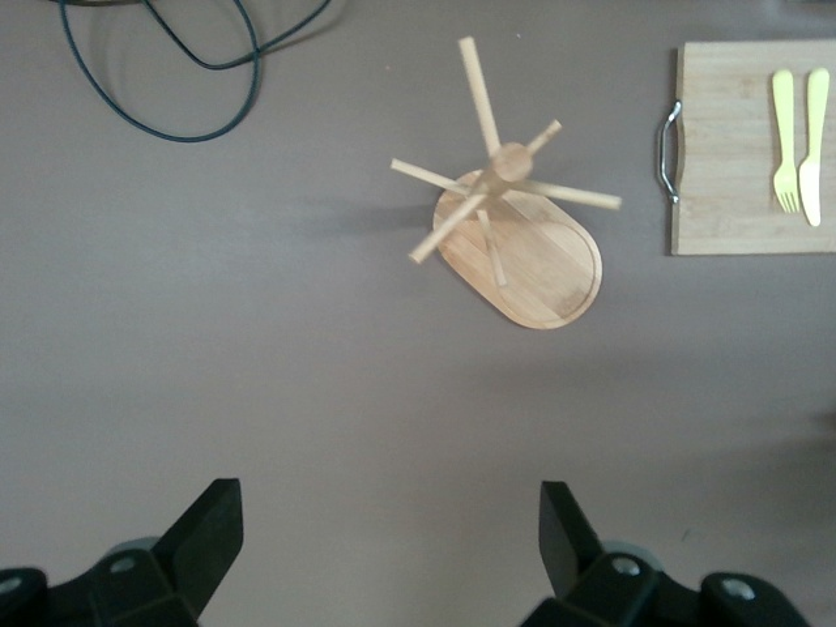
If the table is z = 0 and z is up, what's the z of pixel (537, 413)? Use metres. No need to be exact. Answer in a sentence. Its height is 0.00 meters.
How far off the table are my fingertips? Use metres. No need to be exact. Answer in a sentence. I'd estimate 0.45 meters.
